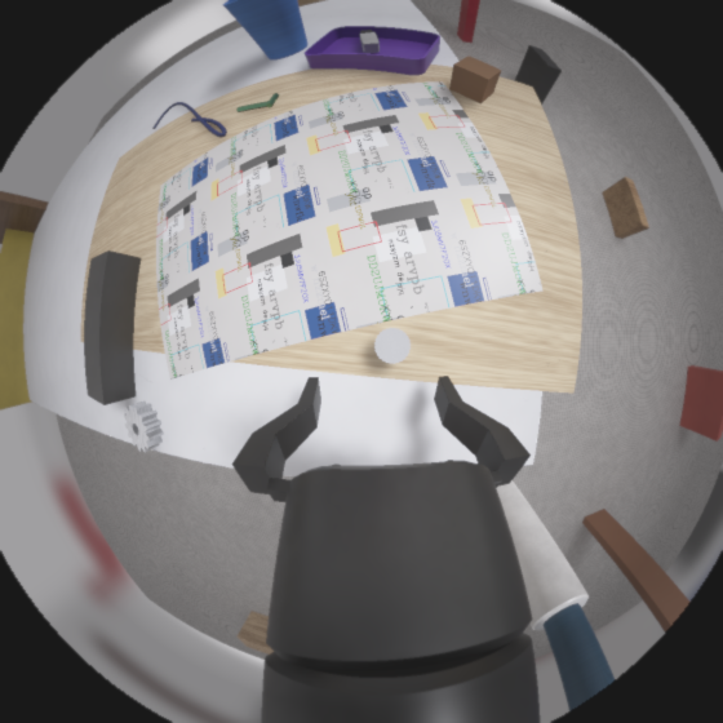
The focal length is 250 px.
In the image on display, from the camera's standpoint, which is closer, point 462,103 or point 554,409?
point 462,103

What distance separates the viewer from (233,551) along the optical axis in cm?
117.1

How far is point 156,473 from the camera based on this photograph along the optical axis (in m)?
1.19

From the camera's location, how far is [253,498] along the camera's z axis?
3.522ft

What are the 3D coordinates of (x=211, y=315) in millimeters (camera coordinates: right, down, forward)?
(-113, -34, 165)

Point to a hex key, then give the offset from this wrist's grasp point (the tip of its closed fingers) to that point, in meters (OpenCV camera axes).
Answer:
(260, 105), offset (-0.105, -0.256, 0.002)

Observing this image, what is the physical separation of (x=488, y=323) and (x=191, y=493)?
1.71 m

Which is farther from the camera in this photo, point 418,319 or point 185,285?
point 185,285

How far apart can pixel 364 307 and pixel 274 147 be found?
0.519 feet

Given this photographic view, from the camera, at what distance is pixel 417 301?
0.477 ft

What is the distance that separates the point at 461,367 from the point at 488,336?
2.6 cm

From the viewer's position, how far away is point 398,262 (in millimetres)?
144

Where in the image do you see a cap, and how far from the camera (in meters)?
[393,345], 0.134 meters

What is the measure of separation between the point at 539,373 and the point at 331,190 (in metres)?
0.19

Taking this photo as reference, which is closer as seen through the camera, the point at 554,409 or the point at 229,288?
the point at 229,288

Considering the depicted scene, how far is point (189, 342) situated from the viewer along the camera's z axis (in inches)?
6.73

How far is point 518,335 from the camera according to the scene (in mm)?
139

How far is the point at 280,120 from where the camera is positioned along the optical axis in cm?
14.1

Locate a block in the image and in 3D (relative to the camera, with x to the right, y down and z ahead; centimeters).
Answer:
(110,327), at (-23.3, -3.2, 15.1)

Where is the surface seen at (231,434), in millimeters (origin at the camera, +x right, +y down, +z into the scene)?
(-101, 57, 174)

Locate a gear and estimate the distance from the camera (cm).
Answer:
(145,424), 17.0 cm
